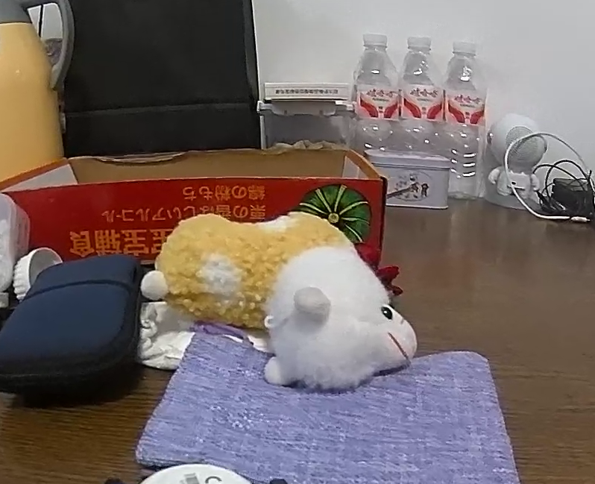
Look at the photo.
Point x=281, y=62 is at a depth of 79.0 cm.
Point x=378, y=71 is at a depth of 75.9 cm.
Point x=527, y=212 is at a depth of 71.8 cm.
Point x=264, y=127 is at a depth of 69.9 cm.
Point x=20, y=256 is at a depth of 33.3 cm.
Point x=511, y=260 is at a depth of 47.9 cm.
